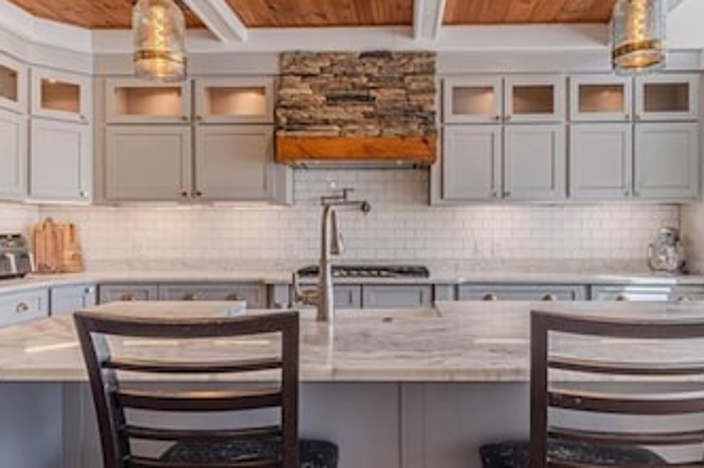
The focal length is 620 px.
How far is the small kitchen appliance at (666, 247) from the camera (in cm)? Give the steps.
Endpoints: (665, 226), (665, 273)
Real span ≈ 32.8 cm
Span in pixels = 273 - 226 = 47 px
Depth = focal length · real span / span in pixels = 620 · 32.8 / 47 = 432.7 cm
